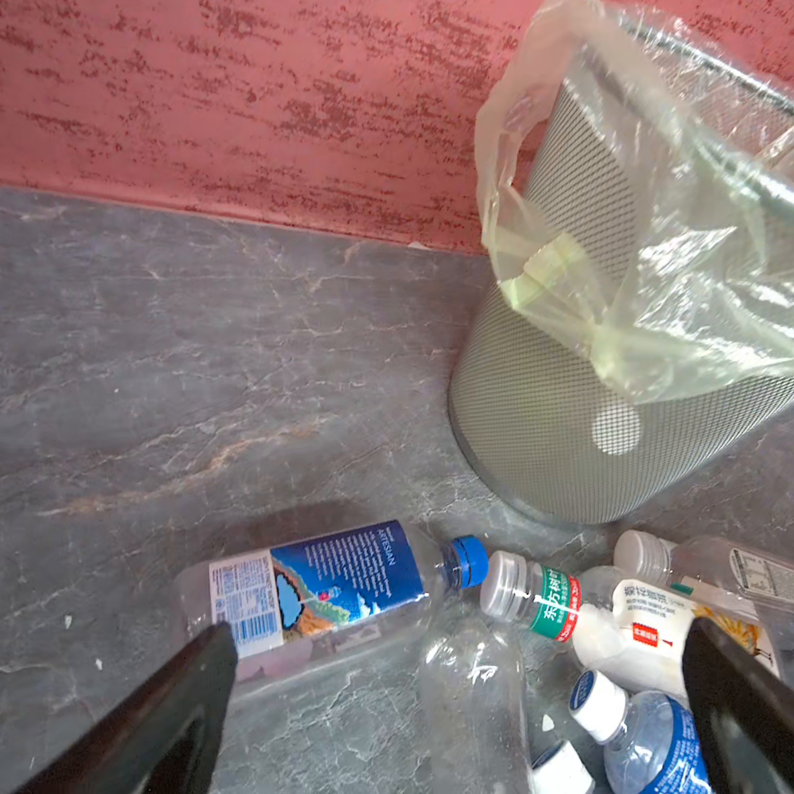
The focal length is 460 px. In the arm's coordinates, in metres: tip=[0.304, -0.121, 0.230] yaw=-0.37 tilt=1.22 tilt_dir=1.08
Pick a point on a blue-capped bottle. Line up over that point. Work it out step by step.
Blue-capped bottle: at (322, 599)
Where the gripper would land: (326, 763)
Error right in the picture ≈ -0.020 m
Error up in the picture ≈ 0.058 m
Picture right, in the arm's axes = (cos(yaw), sin(yaw)) = (cos(-0.37), sin(-0.37)) = (0.932, -0.362)
Picture up, in the arm's axes = (-sin(yaw), cos(yaw)) = (0.362, 0.932)
Move = error right * picture right + error up * picture up = -0.020 * (0.932, -0.362) + 0.058 * (0.362, 0.932) = (0.002, 0.061) m
Target = tip + move = (0.304, -0.121) + (0.002, 0.061) = (0.306, -0.060) m
Length of the move = sqrt(0.002^2 + 0.061^2) = 0.061 m
Lined up before the move (within 0.02 m)? 0.061 >= 0.02, so no
